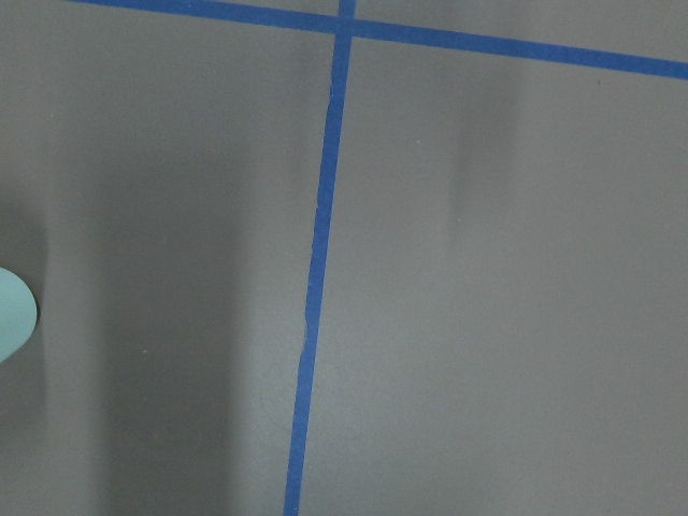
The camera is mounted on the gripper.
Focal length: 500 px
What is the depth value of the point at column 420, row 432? 33.0cm
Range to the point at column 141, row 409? 32.1cm
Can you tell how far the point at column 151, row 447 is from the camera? 32.4cm
